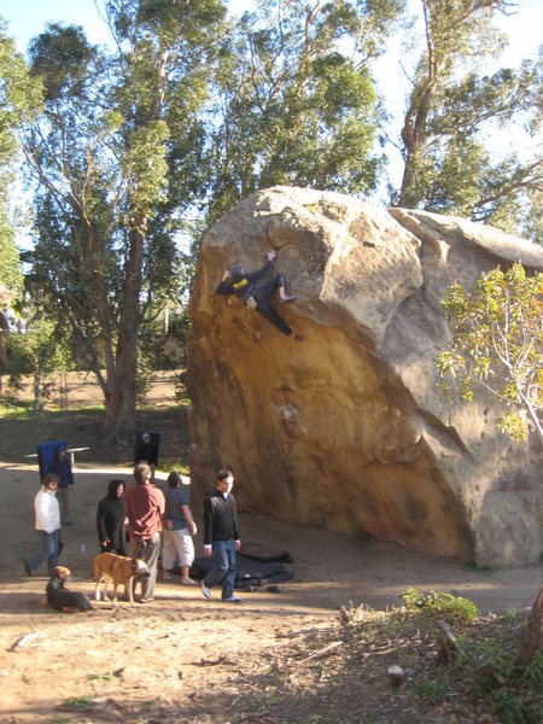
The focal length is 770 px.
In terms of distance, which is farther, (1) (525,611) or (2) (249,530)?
(2) (249,530)

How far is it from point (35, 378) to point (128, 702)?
19.6 metres

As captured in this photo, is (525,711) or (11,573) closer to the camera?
(525,711)

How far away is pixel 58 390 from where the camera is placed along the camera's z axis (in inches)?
1073

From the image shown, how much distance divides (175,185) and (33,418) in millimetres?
8743

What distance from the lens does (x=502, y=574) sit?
978 centimetres

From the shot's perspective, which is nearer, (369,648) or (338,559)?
(369,648)

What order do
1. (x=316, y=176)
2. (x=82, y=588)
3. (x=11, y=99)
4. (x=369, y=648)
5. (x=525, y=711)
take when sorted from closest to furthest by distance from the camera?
(x=525, y=711) < (x=369, y=648) < (x=82, y=588) < (x=11, y=99) < (x=316, y=176)

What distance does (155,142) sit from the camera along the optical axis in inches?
698

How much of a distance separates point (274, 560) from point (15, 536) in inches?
157

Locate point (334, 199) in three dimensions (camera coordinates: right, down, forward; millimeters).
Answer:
(891, -2284, 10859)

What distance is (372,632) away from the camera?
21.1ft

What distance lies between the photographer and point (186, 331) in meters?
22.1

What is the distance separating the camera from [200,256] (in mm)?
11234

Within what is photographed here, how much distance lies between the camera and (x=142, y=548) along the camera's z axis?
832 centimetres

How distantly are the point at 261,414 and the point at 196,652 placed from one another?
5.45m

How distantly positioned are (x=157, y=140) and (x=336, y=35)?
7391 mm

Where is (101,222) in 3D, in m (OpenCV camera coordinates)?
(-4.09, -3.36, 18.62)

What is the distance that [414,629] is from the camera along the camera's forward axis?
628 centimetres

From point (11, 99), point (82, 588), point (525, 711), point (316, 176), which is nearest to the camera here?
point (525, 711)

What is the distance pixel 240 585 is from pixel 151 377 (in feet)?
53.8

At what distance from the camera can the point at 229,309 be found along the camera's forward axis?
10.7 m

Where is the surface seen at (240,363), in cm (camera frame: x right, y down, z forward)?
(-46, 3, 1156)
